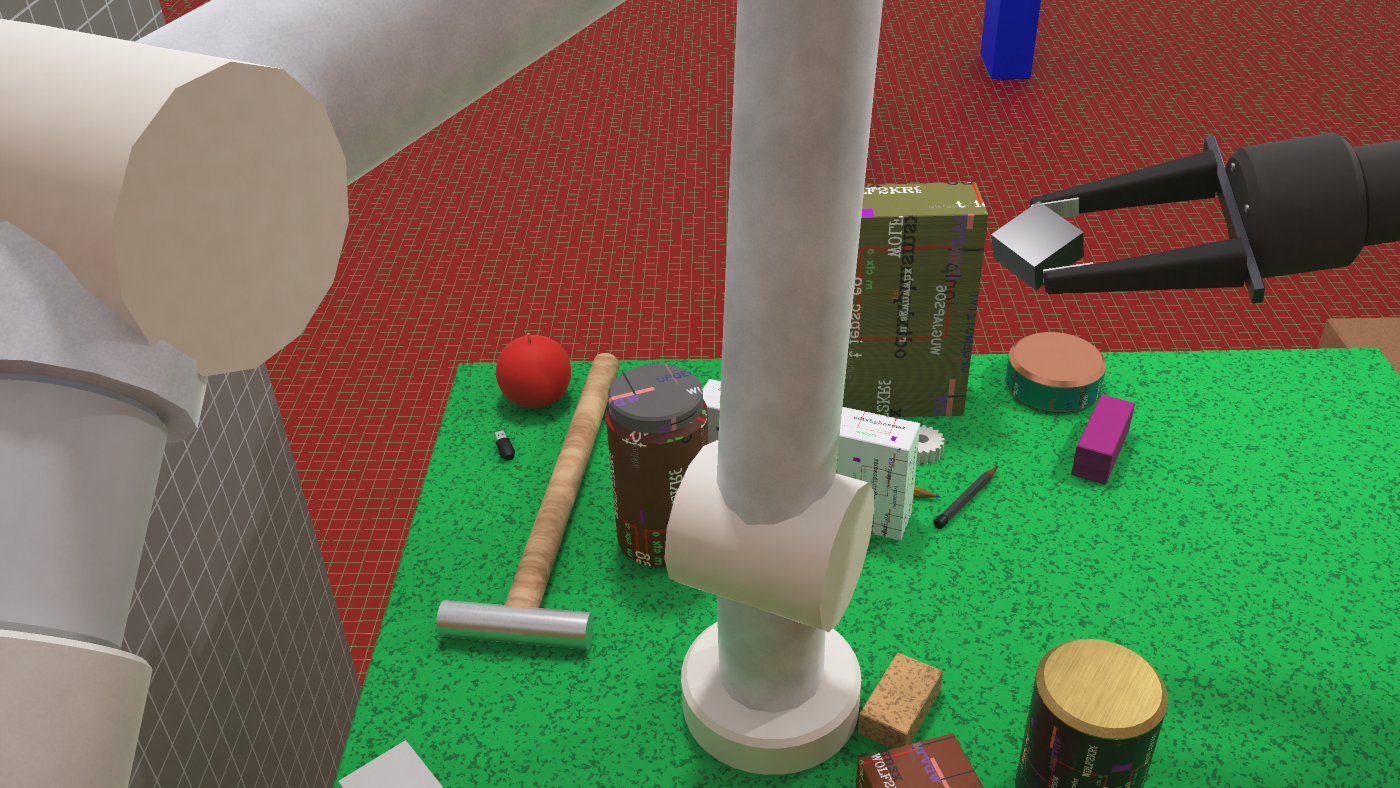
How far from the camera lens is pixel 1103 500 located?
100.7 cm

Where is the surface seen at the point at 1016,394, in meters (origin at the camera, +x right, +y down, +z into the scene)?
(0.284, 0.000, 1.112)

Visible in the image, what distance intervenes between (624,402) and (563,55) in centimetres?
309.3

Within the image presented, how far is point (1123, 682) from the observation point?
2.355ft

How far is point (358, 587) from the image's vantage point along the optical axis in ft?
6.491

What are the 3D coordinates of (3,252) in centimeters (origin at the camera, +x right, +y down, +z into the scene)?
(-18.7, -3.8, 33.3)

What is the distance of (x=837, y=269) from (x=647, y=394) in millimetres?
283

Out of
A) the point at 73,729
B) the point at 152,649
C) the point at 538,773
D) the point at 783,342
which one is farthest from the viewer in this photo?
the point at 152,649

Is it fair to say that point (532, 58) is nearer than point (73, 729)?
No

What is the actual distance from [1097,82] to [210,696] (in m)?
3.086

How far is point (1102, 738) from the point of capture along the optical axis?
69.3 cm

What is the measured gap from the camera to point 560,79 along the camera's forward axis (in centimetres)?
362.7

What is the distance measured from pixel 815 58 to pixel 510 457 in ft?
1.886

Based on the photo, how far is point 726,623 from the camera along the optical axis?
30.48 inches

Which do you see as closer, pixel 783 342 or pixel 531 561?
pixel 783 342

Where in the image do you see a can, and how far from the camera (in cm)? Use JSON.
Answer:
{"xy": [1091, 718], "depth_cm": 69.8}

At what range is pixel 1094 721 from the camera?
696 mm

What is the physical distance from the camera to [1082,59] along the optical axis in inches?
142.77

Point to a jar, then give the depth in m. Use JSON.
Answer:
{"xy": [651, 451], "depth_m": 0.884}
